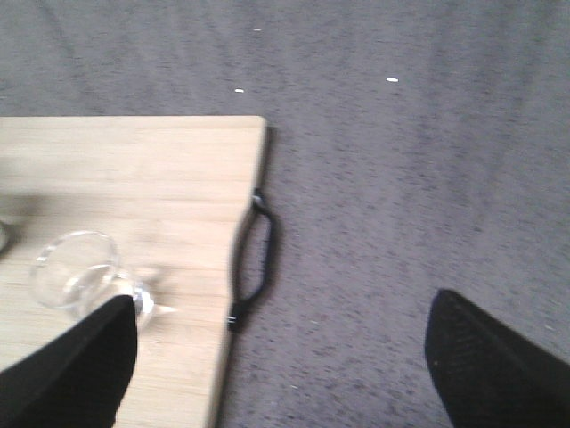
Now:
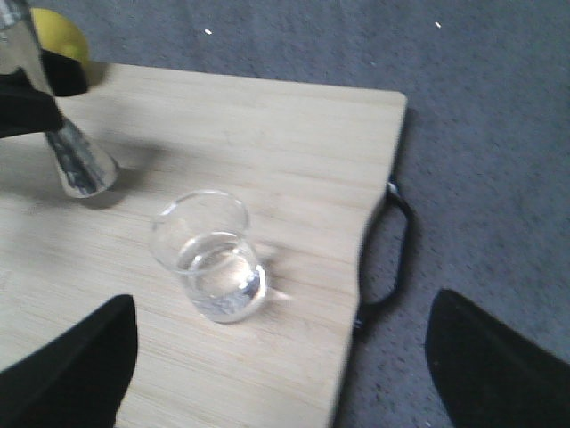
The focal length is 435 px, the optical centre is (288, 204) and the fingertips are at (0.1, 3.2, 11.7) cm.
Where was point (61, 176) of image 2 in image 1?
out of view
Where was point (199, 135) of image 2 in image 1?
[80, 177]
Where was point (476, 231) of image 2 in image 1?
[327, 224]
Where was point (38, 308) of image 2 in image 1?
out of view
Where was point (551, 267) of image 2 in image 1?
[383, 243]
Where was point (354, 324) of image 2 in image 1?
[228, 320]
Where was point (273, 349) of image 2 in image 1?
[161, 356]
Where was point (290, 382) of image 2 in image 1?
[177, 380]
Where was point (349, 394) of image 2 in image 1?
[230, 377]
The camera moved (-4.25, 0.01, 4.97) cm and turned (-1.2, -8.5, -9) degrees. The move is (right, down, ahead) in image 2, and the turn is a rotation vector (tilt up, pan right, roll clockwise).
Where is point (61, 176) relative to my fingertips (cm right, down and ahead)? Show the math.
In image 1: out of view, so can't triangulate
Depth by eye ~ 29.3 cm
Right of the camera = (x - centre x) * depth / focal length = (61 - 288) * 29.3 / 435 = -15.3 cm
Down from the camera = (y - centre y) * depth / focal length = (176 - 204) * 29.3 / 435 = -1.9 cm
From the fingertips = (right, down, depth) - fingertips = (-15.3, -1.9, 29.3) - (0.1, 3.2, 11.7) = (-15.4, -5.1, 17.6) cm
Would closing now pinch that exact spot? no
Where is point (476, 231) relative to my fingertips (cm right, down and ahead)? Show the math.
In image 1: (327, 224)
Lens distortion: small
With the camera's turn undone = (327, 224) rotated by (1.2, 8.5, 9) degrees = (390, 226)
Disparity in x = 390 - 476 = -86 px
Pixels from centre = 390 - 288 = 102 px
Depth = (focal length * move right - pixels from centre * move ahead) / disparity = (435 * (-4.25) - 102 * 4.97) / (-86) = (-1848.75 - 506.94) / (-86) = -2355.69 / (-86) = 27.4 cm
Right of the camera = (x - centre x) * depth / focal length = (476 - 288) * 27.4 / 435 = 11.8 cm
Down from the camera = (y - centre y) * depth / focal length = (231 - 204) * 27.4 / 435 = 1.7 cm
From the fingertips = (right, down, depth) - fingertips = (11.8, 1.7, 27.4) - (0.1, 3.2, 11.7) = (11.7, -1.5, 15.7) cm
Would closing now pinch that exact spot? no
